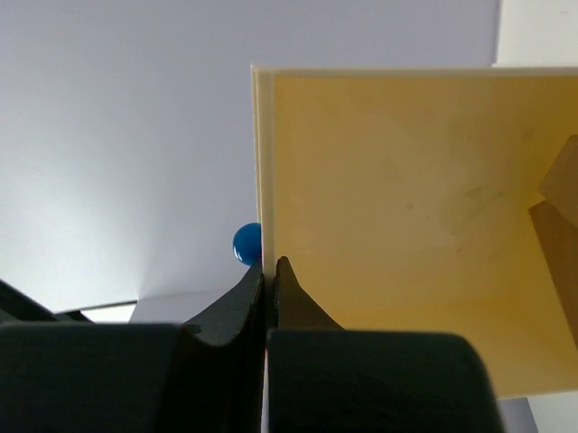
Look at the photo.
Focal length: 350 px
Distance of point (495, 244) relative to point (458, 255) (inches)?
0.9in
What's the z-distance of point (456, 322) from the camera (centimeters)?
20.6cm
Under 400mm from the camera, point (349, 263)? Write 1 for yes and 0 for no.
1
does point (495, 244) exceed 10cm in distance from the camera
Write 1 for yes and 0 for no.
1
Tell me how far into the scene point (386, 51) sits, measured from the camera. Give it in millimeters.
445mm
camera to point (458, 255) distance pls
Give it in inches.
8.3in
